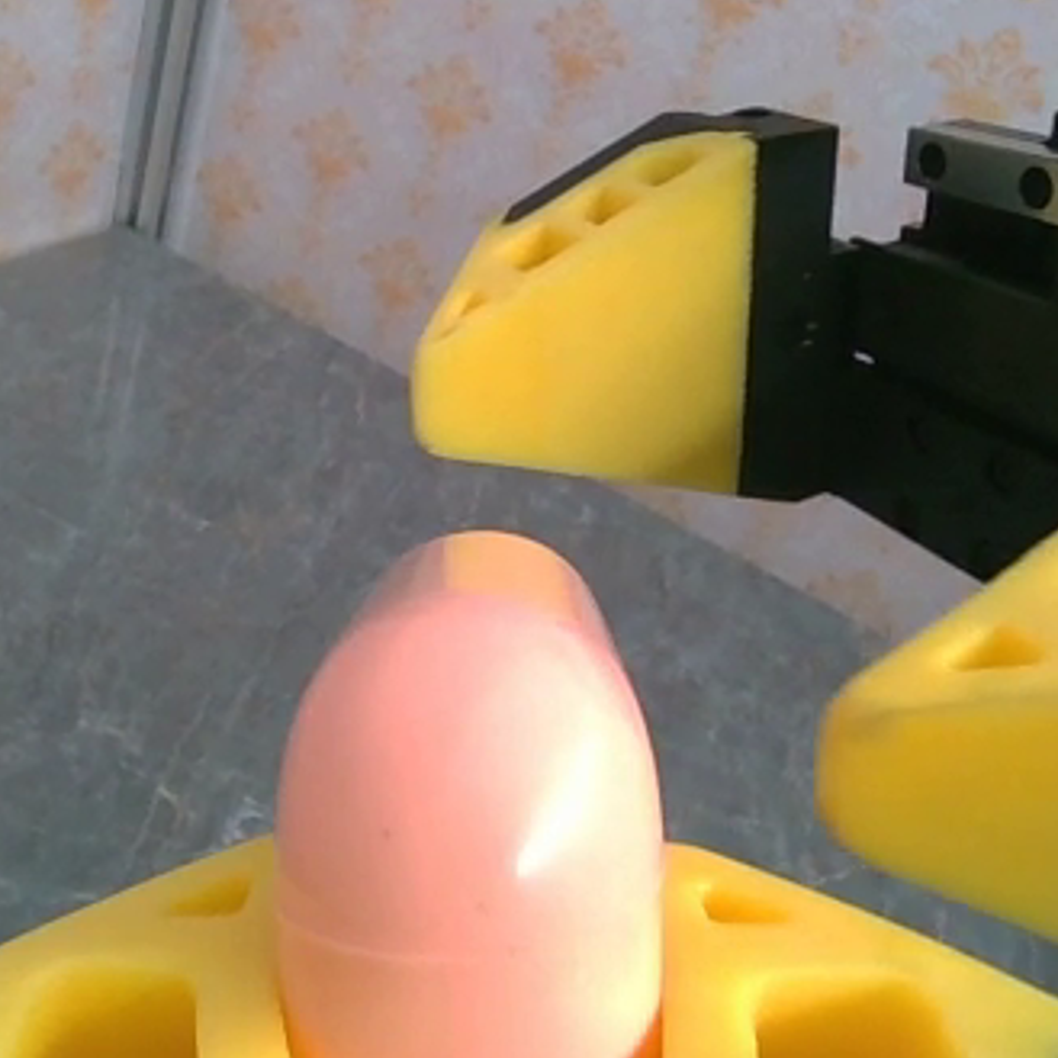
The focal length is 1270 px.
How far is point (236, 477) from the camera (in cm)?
65.6
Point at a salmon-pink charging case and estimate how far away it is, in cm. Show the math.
Location: (467, 834)
Edge pixels: (278, 873), (660, 873)
Apparent size = 660 - 278 = 382 px
True size ≈ 2.0 cm
Distance = focal length · true size / apparent size = 1270 · 2.0 / 382 = 6.6 cm
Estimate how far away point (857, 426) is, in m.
0.21
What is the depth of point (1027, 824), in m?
0.10
